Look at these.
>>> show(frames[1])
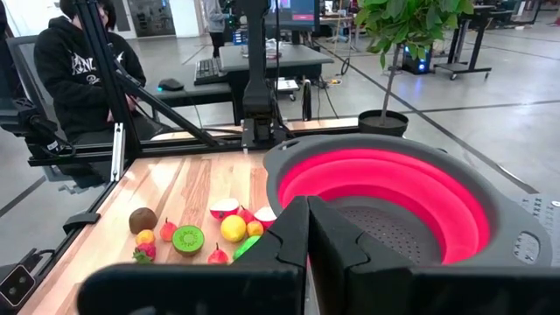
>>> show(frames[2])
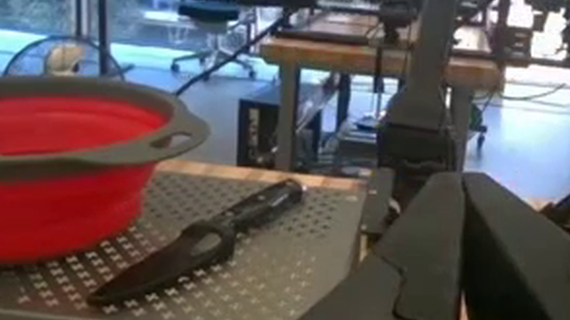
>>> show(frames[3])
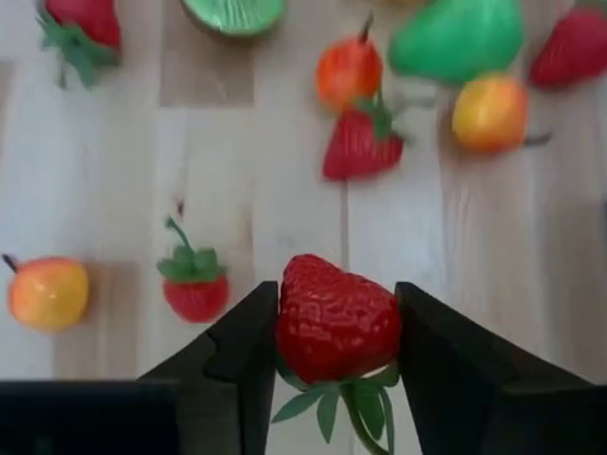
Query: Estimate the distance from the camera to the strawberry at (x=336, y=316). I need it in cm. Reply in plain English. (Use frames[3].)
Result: Along the camera's viewing axis, the strawberry at (x=336, y=316) is 8.9 cm out.
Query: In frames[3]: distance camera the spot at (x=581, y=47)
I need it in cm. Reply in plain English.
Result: The spot at (x=581, y=47) has a depth from the camera of 17.8 cm.
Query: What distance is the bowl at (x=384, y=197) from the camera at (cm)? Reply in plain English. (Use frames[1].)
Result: The estimated depth of the bowl at (x=384, y=197) from the camera is 30.9 cm.
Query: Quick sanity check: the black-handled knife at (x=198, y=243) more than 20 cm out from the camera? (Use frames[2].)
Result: yes
